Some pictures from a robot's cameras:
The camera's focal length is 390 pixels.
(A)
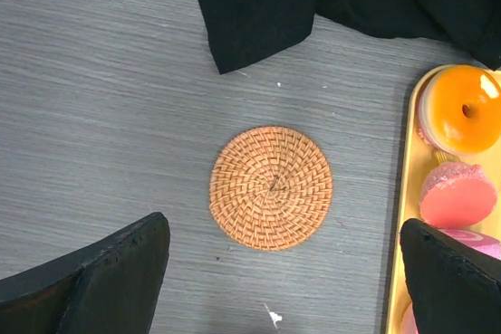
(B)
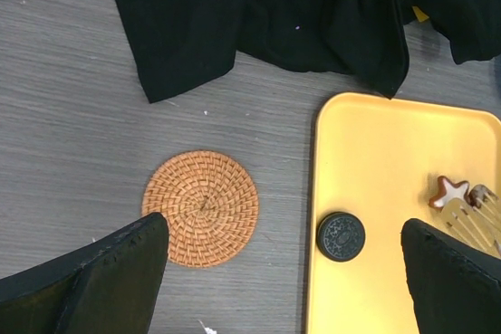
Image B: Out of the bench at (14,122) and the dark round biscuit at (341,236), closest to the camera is the bench.
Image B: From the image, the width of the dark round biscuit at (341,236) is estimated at 1.8 inches.
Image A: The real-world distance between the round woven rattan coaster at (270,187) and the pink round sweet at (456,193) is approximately 5.5 inches.
